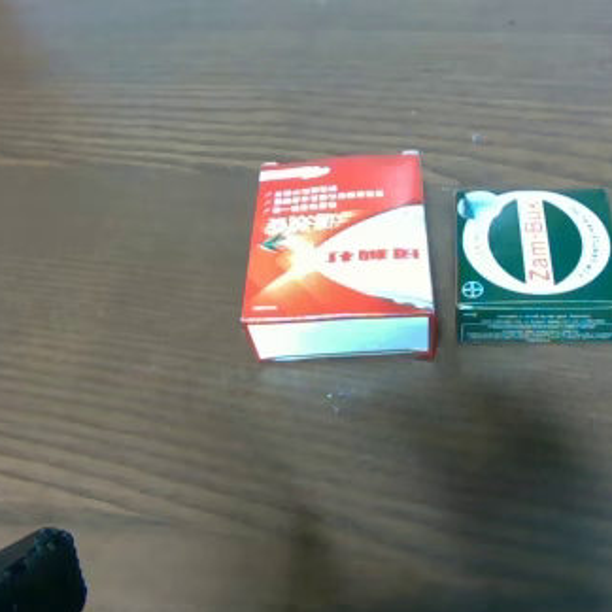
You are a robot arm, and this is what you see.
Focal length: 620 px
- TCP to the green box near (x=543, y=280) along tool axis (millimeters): 143
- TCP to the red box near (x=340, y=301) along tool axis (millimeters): 139
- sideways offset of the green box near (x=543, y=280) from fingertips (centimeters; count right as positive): 7
